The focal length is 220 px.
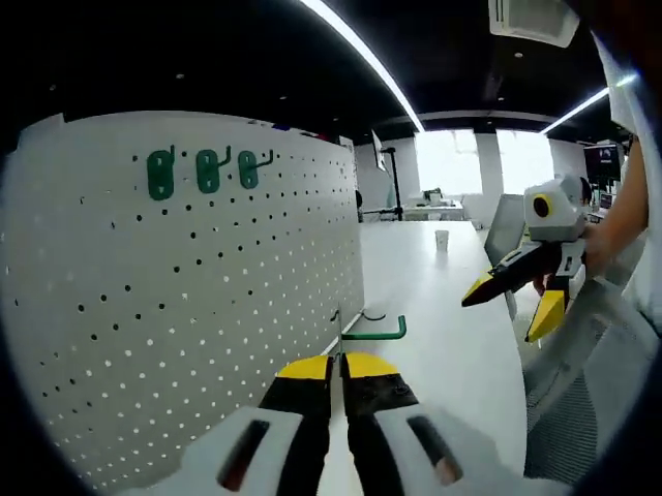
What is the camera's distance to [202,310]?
18.0 centimetres

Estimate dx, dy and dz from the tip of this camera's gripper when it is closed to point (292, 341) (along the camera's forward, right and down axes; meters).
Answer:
(0.171, -0.058, 0.079)

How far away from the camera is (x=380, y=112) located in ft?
12.725

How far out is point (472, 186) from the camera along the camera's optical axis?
467.6 centimetres

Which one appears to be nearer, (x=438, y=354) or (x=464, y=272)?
(x=438, y=354)

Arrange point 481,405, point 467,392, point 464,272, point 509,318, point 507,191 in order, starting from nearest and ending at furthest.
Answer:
point 481,405 → point 467,392 → point 509,318 → point 464,272 → point 507,191

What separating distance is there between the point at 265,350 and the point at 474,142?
6.363 metres

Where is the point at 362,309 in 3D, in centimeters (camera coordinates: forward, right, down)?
(51.1, 6.8, 13.7)

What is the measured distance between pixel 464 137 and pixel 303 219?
6199 millimetres

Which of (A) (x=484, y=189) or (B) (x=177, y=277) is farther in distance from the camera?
(A) (x=484, y=189)

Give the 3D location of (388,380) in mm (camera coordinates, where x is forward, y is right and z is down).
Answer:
(72, 21, 49)

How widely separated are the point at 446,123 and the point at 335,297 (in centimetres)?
602.6

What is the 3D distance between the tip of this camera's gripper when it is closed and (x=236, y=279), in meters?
0.139

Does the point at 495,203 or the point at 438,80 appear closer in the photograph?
the point at 438,80

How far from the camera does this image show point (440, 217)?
11.204 ft

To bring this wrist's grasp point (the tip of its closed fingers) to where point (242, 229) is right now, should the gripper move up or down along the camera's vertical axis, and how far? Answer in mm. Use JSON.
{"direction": "up", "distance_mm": 75}

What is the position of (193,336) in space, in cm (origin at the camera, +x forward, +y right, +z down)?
(16.9, -13.5, 8.1)

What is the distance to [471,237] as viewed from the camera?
1.095 metres

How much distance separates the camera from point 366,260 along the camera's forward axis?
0.909m

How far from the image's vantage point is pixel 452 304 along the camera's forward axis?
472 mm

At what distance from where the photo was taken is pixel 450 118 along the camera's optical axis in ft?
13.750

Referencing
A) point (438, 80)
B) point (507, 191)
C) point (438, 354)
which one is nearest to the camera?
point (438, 354)

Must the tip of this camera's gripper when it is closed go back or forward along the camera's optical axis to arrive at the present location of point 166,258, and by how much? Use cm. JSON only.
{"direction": "forward", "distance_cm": 2.4}

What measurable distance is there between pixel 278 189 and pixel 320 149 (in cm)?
12.6

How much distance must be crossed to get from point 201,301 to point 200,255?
0.044 meters

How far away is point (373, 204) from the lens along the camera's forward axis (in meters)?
5.317

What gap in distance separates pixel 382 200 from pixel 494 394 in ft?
17.479
